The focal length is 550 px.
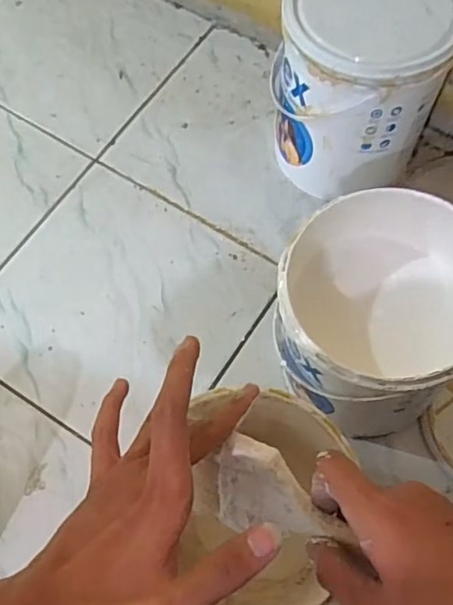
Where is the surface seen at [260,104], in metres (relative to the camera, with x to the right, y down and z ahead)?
(0.048, -0.269, 0.804)

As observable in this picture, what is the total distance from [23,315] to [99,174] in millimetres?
215

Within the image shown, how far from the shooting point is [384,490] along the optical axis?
0.892 ft

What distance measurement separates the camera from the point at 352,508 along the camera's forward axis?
26.7cm

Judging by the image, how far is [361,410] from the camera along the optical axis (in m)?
0.599

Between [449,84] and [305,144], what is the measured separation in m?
0.218

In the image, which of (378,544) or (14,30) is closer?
(378,544)

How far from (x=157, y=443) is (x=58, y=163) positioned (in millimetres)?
576

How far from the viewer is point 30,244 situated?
2.341ft

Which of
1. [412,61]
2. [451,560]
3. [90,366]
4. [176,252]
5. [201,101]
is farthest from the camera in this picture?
[201,101]

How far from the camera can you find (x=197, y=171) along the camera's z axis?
755mm

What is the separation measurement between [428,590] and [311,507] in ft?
0.283

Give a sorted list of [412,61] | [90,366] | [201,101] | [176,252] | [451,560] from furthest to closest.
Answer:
[201,101] > [176,252] > [90,366] > [412,61] > [451,560]

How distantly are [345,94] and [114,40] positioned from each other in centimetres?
43.6

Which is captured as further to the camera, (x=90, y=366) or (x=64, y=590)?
(x=90, y=366)

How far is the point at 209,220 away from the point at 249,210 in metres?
0.054

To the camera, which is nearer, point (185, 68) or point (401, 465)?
point (401, 465)

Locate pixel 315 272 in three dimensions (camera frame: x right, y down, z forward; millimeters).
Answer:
(86, -28, 542)

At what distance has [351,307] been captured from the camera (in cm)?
52.9

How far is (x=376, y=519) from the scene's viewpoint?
0.851ft

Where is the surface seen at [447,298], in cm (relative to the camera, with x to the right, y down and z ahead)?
(21.1, -0.3, 52.8)

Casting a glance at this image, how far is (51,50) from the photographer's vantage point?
2.801 feet

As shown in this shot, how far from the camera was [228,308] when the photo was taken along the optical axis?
2.182 feet
